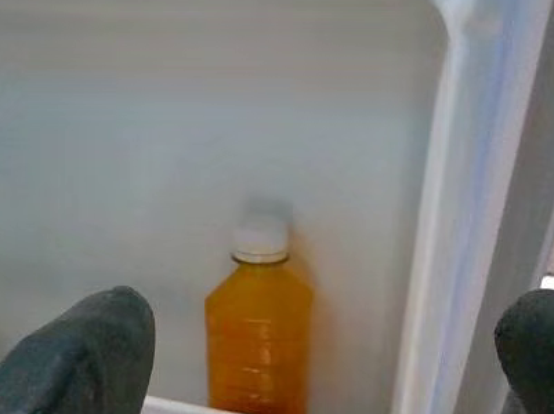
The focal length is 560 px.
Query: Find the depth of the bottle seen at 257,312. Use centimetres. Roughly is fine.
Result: Its depth is about 30 cm.
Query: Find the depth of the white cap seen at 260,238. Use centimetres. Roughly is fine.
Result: Its depth is about 30 cm.
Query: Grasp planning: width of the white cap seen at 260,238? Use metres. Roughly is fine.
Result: Approximately 0.03 m.
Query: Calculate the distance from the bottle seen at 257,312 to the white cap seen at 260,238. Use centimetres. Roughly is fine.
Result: My estimate is 4 cm.
